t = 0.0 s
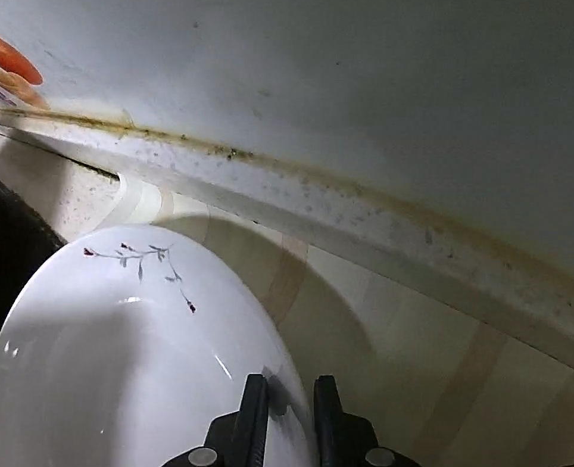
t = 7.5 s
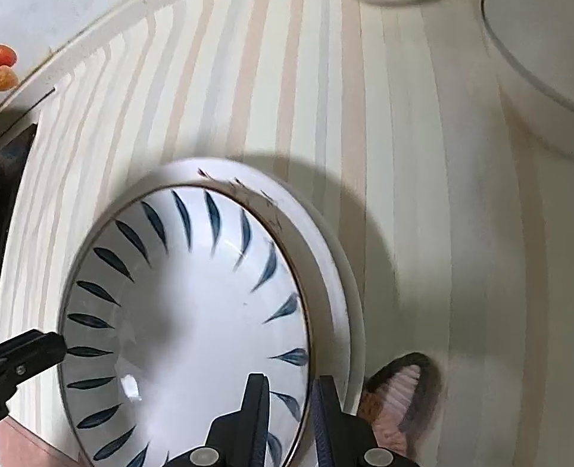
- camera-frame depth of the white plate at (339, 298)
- The distance from the camera to the white plate at (339, 298) comes out to 14.2 centimeters.
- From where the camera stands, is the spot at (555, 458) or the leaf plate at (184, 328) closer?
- Between the leaf plate at (184, 328) and the spot at (555, 458), the nearer to the camera turns out to be the spot at (555, 458).
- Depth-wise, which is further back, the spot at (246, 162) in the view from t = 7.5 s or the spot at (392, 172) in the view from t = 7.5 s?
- From the camera's viewpoint, the farther of the spot at (246, 162) in the view from t = 7.5 s and the spot at (392, 172) in the view from t = 7.5 s is the spot at (246, 162) in the view from t = 7.5 s.
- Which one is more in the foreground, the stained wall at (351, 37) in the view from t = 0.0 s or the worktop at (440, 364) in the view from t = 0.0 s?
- Between the stained wall at (351, 37) in the view from t = 0.0 s and the worktop at (440, 364) in the view from t = 0.0 s, the one closer to the camera is the stained wall.
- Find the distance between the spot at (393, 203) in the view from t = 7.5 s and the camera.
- The spot at (393, 203) in the view from t = 7.5 s is at a depth of 18.1 centimeters.
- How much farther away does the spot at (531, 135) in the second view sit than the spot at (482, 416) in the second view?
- Taking the spot at (482, 416) in the second view as the reference, the spot at (531, 135) in the second view is farther away by 2.8 centimeters.
